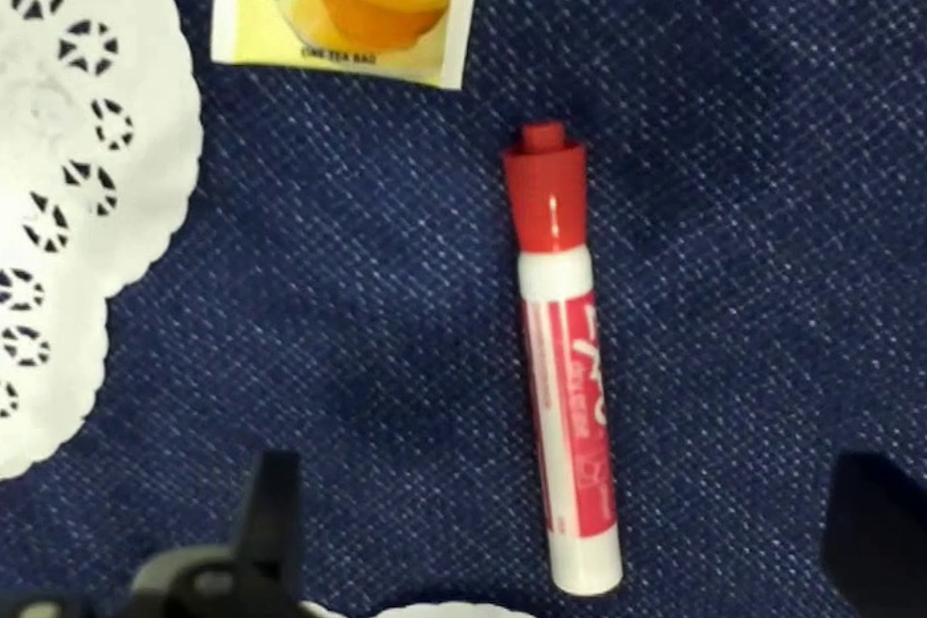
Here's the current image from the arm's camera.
the marker distance to camera:
0.21 m
range to the blue cloth:
0.22 m
